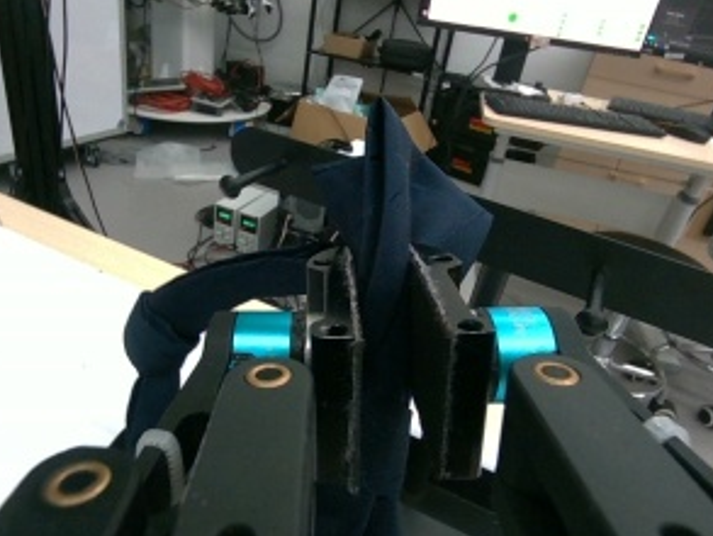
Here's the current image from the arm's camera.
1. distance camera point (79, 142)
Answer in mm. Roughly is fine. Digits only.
2091
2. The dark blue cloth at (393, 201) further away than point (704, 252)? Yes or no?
no
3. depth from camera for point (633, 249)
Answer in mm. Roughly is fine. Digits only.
182
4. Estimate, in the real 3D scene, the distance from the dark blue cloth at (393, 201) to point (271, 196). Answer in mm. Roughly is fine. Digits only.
1758
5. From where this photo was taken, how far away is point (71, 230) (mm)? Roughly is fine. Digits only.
533
